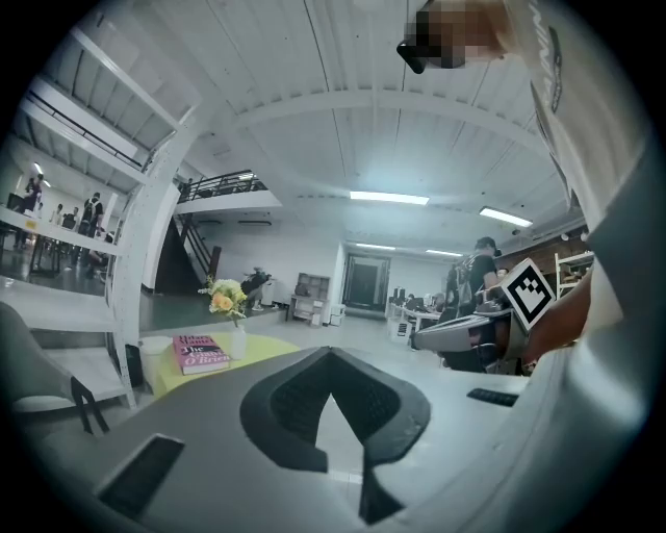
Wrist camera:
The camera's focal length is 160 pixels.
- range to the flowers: 46 cm
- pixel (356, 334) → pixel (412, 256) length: 444 cm
